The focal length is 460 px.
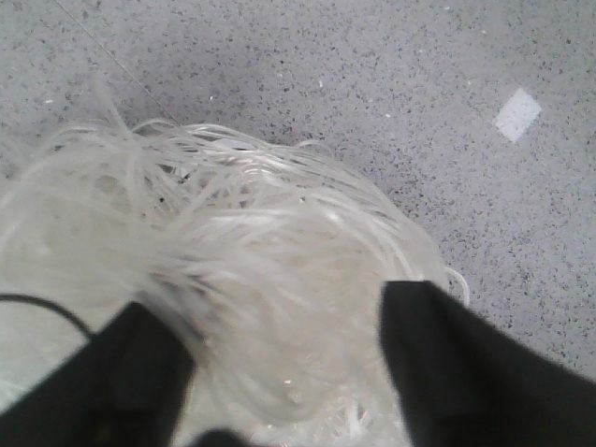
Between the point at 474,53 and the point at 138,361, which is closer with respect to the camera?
the point at 138,361

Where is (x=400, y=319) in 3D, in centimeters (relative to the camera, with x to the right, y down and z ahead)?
(2.3, 2.1, 10.2)

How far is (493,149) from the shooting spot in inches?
11.49

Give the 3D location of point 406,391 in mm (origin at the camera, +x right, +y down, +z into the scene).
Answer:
(22, 34, 97)

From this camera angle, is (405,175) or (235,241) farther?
(405,175)

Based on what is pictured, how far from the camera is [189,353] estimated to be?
0.12 m

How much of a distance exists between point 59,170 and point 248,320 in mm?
116

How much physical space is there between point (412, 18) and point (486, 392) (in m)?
0.28

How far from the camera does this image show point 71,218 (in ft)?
0.69

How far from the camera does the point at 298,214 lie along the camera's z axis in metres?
0.23

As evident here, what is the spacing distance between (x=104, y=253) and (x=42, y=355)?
4.9 centimetres

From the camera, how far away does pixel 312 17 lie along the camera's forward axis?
27.8 centimetres

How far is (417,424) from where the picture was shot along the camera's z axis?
9.1 cm

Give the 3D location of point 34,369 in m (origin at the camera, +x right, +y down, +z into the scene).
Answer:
(-0.112, 0.062, 0.199)

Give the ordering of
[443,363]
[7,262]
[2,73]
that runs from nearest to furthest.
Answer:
1. [443,363]
2. [7,262]
3. [2,73]

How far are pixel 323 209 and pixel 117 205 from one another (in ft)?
0.33

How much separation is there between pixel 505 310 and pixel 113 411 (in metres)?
0.25

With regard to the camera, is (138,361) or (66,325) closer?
(138,361)

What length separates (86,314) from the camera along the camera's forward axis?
0.663ft

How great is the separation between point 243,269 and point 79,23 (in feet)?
0.54

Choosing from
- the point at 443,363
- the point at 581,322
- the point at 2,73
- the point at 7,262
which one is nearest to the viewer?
the point at 443,363

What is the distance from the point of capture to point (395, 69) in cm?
28.5

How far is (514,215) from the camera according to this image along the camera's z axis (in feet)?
0.94
